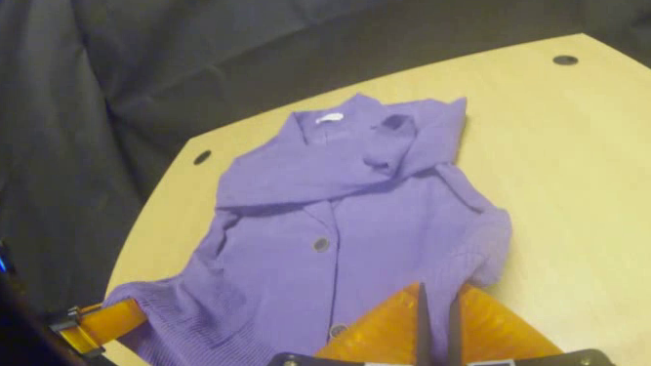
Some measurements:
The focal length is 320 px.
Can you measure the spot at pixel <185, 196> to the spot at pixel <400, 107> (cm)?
That's roughly 46.7 cm.

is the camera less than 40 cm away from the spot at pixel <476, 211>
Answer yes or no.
Yes.

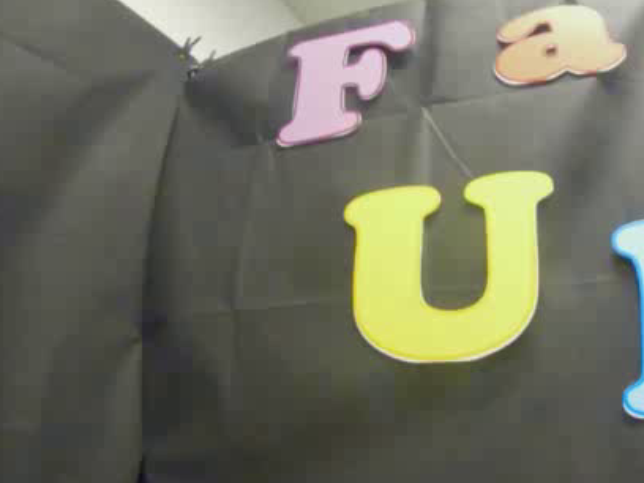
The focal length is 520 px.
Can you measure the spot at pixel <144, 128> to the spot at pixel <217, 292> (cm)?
That's roughly 62.3 cm.

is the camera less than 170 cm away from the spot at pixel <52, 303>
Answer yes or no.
Yes.

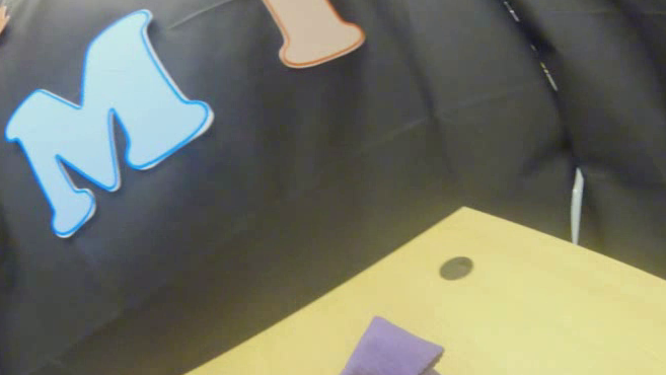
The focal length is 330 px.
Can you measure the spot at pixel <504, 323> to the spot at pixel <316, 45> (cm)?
That's roughly 49.6 cm.

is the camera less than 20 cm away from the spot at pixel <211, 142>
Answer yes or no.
No.

